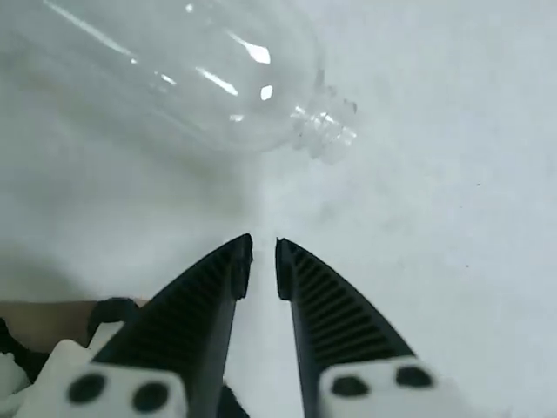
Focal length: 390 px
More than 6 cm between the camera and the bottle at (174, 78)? Yes.
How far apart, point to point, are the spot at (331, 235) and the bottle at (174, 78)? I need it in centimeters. 8.1
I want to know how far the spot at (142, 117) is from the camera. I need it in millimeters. 131
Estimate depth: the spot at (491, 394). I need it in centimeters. 20.1
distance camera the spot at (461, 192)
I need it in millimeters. 154
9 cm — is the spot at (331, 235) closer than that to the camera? No.
